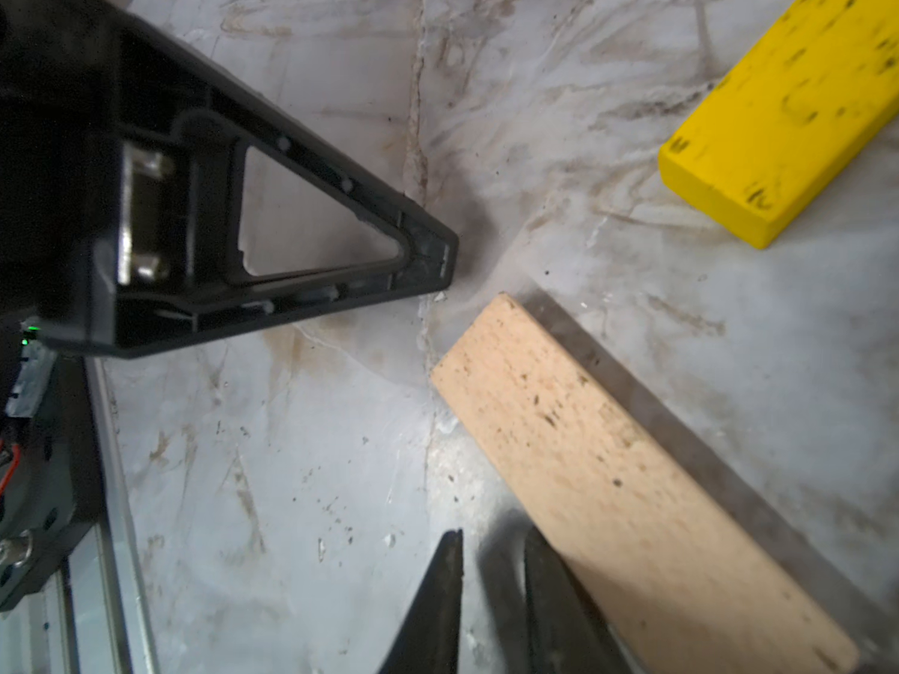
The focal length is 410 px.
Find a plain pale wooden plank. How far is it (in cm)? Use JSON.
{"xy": [714, 616], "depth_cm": 7.0}
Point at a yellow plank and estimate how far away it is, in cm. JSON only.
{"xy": [878, 23], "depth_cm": 8.1}
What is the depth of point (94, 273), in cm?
8.1
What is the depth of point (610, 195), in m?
0.11
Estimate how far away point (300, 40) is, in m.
0.20
